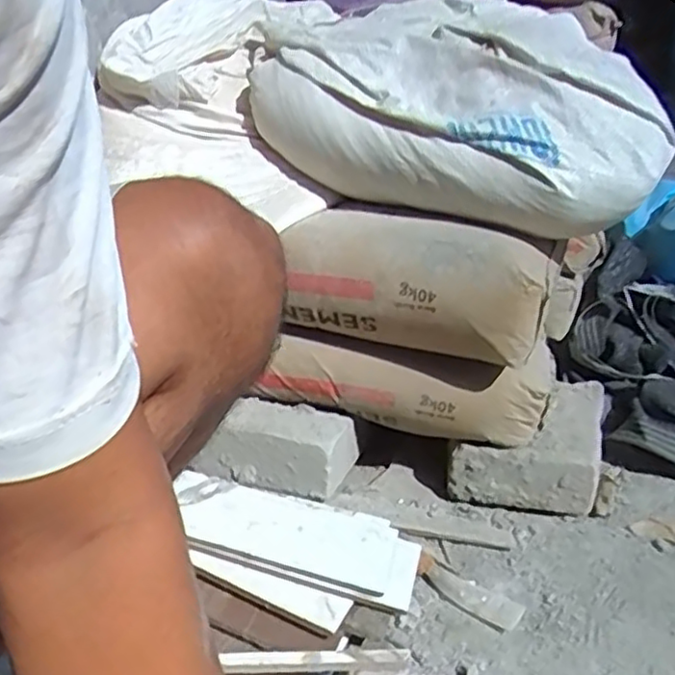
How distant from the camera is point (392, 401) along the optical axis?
782 mm

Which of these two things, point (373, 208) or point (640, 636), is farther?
point (373, 208)

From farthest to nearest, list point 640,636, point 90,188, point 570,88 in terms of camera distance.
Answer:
1. point 570,88
2. point 640,636
3. point 90,188

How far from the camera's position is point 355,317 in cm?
75.2

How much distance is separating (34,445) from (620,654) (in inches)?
23.15

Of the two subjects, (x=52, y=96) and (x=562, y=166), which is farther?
(x=562, y=166)

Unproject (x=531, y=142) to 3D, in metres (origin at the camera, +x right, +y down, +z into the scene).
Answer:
(0.193, -0.195, 0.694)

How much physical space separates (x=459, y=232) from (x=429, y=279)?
6.2 cm

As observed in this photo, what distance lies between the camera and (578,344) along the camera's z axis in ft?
3.697

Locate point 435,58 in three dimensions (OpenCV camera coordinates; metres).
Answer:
(0.111, -0.316, 0.785)

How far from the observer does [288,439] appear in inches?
30.26

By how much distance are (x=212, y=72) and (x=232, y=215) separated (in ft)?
1.977

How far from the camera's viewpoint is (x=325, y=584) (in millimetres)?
643

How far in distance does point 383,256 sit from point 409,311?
64 millimetres

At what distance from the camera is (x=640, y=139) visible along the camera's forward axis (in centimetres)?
71.2

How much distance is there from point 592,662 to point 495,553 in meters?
0.149

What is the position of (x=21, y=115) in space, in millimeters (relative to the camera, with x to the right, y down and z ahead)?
(-104, -74, 230)

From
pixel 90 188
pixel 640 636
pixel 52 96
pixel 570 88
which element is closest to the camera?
pixel 52 96

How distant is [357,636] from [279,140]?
55.1cm

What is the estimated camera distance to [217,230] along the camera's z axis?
0.366 m

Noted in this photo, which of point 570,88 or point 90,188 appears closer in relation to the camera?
point 90,188

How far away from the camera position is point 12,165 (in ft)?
0.760

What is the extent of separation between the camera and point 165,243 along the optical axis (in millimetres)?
360
